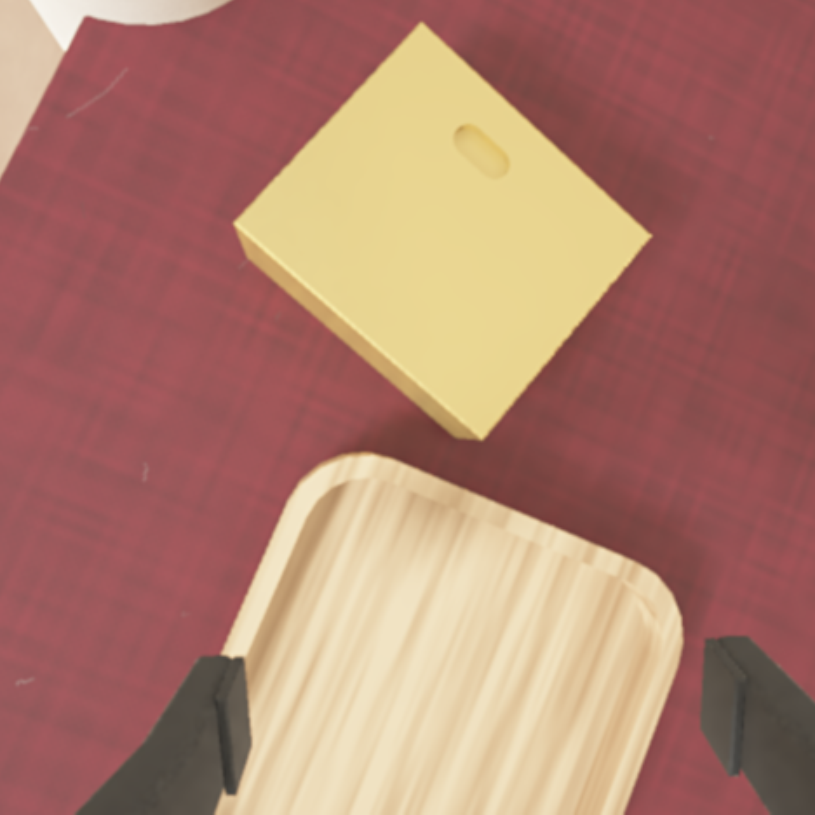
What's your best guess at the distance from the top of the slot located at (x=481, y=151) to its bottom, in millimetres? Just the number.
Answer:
3
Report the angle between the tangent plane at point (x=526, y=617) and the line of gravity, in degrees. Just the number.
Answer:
90
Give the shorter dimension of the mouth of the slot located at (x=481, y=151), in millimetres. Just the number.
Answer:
8
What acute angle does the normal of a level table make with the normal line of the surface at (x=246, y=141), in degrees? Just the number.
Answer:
0
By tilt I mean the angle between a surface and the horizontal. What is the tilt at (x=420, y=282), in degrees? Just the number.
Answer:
0
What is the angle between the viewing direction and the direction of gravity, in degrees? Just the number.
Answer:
8
